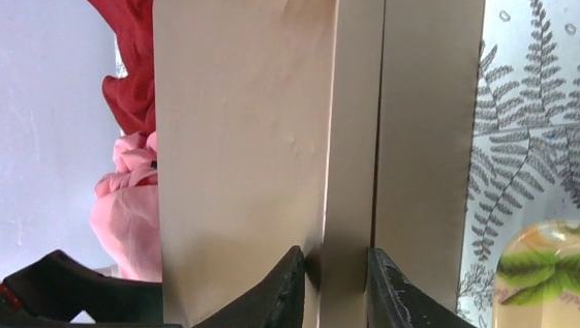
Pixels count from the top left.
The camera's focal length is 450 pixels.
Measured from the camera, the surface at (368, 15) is 13.6 centimeters away.
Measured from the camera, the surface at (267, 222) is 17.3 centimeters away.
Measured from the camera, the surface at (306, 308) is 15.1 centimeters away.
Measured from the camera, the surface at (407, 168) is 15.0 centimeters away.
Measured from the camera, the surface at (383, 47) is 14.0 centimeters away.
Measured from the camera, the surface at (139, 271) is 40.2 centimeters away.
